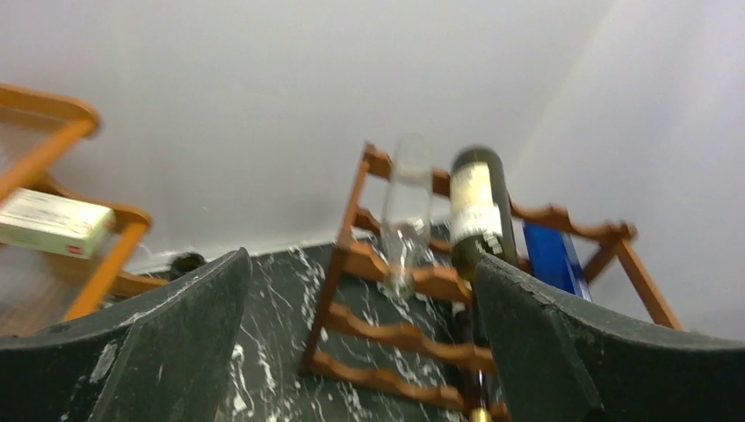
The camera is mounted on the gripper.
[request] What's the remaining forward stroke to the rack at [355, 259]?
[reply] Looks like 0.136 m.
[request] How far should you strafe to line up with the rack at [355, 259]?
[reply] From here, 0.008 m left.
